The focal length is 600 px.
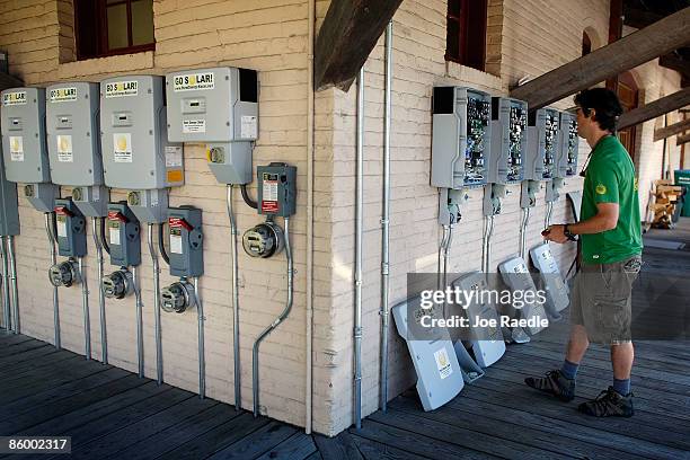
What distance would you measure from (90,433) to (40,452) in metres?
0.29

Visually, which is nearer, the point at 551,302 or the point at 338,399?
the point at 338,399

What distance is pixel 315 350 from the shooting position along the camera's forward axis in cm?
353

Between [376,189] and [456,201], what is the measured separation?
994 mm

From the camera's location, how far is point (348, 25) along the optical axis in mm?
2922

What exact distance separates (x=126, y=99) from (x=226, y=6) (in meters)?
0.90

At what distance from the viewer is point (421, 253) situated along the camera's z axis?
4.30 m

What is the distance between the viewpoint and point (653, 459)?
3.36 m

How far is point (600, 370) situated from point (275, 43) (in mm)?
3439

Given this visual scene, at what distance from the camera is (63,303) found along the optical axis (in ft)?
16.6

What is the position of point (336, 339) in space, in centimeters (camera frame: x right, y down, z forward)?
(-5, 63, 348)

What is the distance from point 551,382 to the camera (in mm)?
4168

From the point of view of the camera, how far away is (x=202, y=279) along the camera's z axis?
13.2 ft

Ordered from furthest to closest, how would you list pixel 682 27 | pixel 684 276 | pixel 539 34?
1. pixel 684 276
2. pixel 539 34
3. pixel 682 27

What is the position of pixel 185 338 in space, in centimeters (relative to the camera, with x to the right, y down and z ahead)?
(-111, 76, 420)

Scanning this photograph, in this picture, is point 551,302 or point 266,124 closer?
point 266,124

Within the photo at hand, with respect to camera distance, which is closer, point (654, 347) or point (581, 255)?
point (581, 255)

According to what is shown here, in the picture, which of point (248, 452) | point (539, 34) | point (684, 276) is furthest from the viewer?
point (684, 276)

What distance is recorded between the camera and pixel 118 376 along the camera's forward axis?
4.53m

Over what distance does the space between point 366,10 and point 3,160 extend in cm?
368

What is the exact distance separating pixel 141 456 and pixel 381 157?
2.22 meters

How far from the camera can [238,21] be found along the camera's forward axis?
3.60m

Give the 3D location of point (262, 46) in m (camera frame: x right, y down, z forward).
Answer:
(-0.48, -1.07, 3.52)
